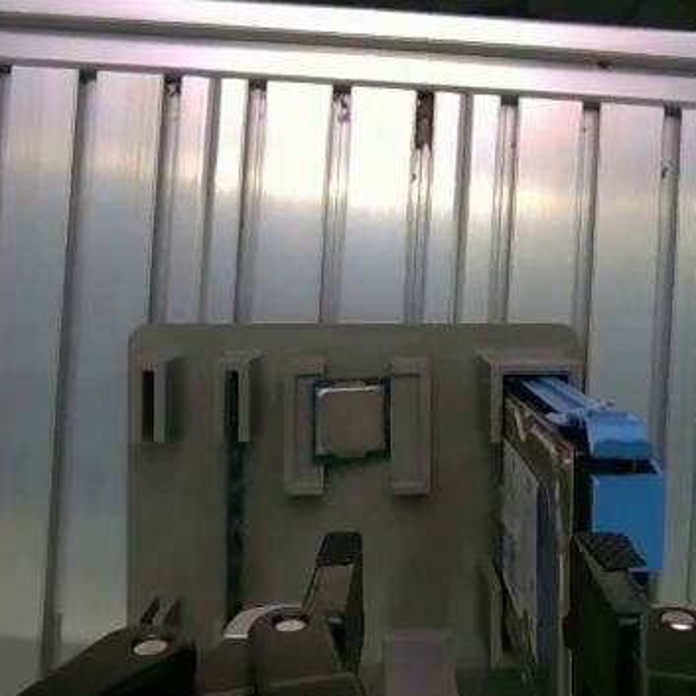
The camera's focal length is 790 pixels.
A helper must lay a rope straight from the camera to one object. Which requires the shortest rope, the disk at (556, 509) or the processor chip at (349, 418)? the disk
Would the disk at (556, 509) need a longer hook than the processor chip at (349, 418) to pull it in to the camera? no
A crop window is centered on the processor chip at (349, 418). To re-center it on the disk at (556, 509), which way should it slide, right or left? right
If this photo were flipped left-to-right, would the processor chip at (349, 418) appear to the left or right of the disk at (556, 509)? right
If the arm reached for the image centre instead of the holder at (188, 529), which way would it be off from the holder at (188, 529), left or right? right
